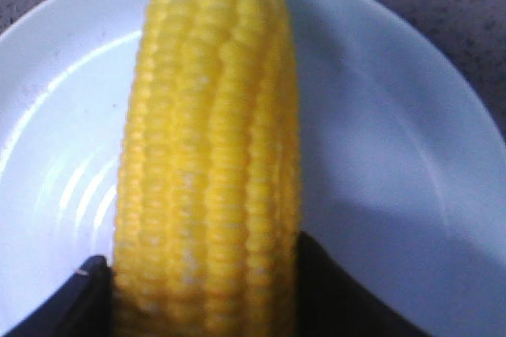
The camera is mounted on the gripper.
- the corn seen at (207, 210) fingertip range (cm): 2.9
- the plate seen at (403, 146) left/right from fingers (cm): right by 5.7
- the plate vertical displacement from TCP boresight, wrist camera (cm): up by 2.5
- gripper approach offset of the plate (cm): 3.4
